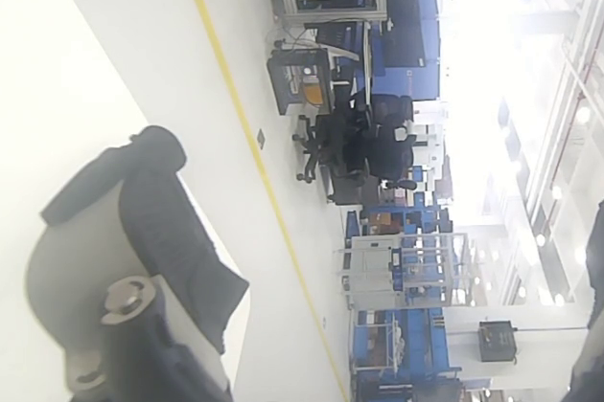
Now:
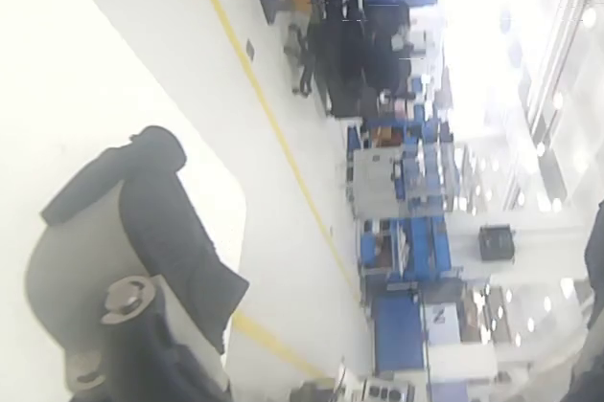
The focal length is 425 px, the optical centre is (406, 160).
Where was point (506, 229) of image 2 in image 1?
[507, 324]
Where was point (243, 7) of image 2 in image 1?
[259, 99]
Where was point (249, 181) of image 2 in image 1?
[247, 267]
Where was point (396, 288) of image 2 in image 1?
[389, 389]
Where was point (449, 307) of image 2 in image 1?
out of view
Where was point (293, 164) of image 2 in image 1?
[292, 249]
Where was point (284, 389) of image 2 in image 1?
out of view
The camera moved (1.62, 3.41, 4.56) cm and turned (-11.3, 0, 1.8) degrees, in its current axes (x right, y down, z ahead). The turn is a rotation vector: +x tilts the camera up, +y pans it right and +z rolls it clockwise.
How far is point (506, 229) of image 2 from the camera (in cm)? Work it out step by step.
Same point in image 1: (507, 324)
Lens distortion: small
With the camera's turn undone = (507, 324) rotated by (11.3, 0, -1.8) degrees = (505, 230)
Disparity in x = 505 − 506 = -1 px, too small to triangulate
Depth ≈ 687.9 cm
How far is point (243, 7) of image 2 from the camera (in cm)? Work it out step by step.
Same point in image 1: (259, 99)
Lens distortion: small
With the camera's turn undone = (259, 99) rotated by (11.3, 0, -1.8) degrees = (249, 15)
Disparity in y = 15 − 7 = 8 px, too small to triangulate
Depth ≈ 263.2 cm
